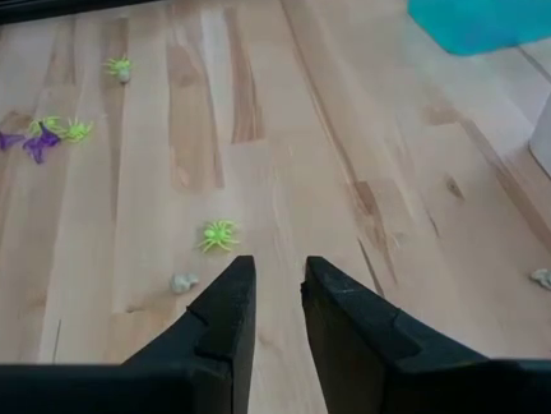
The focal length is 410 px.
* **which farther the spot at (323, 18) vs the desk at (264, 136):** the spot at (323, 18)
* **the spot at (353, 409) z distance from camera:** 7.5 cm
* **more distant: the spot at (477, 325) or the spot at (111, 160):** the spot at (111, 160)
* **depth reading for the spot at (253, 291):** 8.8 cm
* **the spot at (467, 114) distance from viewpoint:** 37.1 cm
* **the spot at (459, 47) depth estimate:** 41.5 cm
